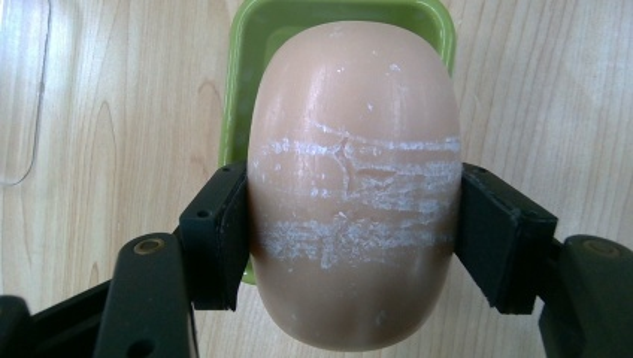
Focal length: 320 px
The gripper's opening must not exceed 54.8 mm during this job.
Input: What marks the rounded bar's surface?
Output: It has rough, cracked white streaks running across its middle.
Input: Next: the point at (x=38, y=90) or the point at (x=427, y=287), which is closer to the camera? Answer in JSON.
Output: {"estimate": "point at (x=427, y=287)"}
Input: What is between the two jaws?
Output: A rounded, peach-coloured bar is between the two jaws.
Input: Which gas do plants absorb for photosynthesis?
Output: Carbon dioxide
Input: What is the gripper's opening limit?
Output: 54.8 mm
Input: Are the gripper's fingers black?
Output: Yes, the gripper's fingers are black.
